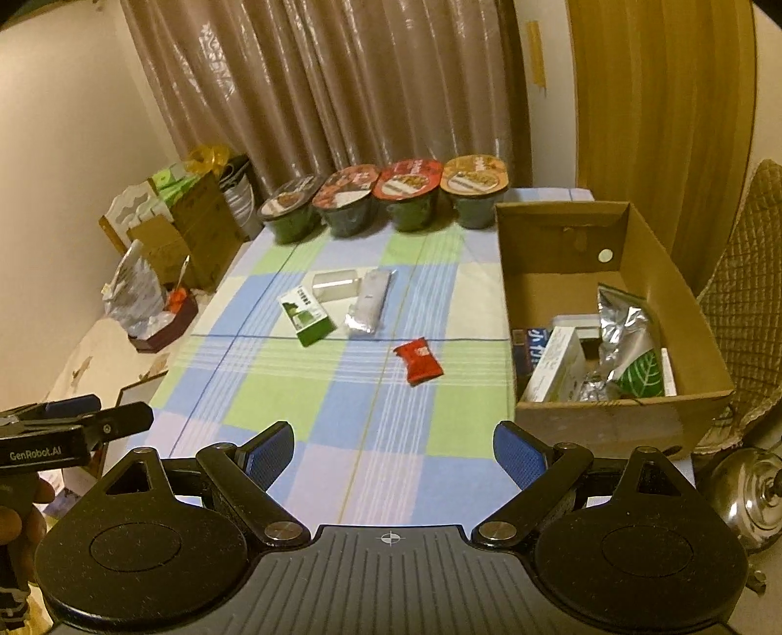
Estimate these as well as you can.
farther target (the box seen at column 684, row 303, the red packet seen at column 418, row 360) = red packet
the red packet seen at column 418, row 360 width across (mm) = 40
